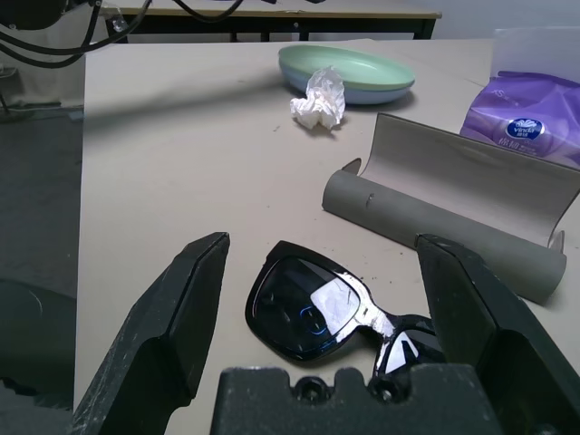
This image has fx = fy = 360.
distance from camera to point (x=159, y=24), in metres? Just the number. 1.109
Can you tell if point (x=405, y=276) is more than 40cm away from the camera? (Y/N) N
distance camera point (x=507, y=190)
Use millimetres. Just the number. 260
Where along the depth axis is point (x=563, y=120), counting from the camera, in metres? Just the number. 0.315
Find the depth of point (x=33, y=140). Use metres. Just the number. 1.876
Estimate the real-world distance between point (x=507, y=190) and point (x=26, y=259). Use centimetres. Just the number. 141.7
